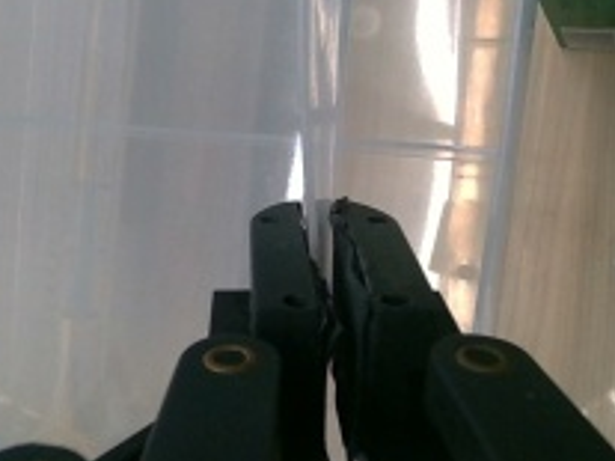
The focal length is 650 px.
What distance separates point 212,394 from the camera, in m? Approximately 0.067 m
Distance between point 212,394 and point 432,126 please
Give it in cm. Approximately 22.7 cm
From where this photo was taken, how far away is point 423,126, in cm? Approximately 27.8 cm
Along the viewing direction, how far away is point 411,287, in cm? Approximately 8.5 cm
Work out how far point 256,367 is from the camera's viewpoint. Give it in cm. Approximately 7.1 cm
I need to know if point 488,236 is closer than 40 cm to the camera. Yes
